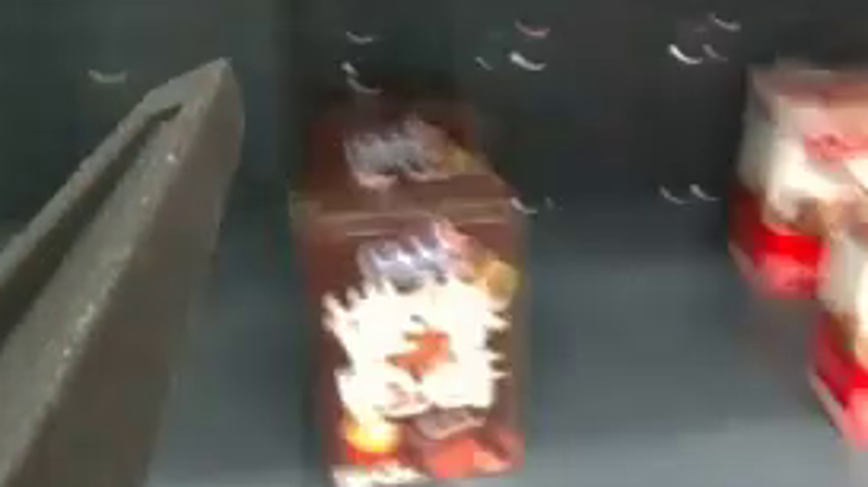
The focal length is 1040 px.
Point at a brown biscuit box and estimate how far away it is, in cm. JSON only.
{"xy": [408, 227], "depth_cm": 41.8}
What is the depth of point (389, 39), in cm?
57.6
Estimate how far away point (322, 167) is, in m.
0.51
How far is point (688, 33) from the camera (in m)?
0.61
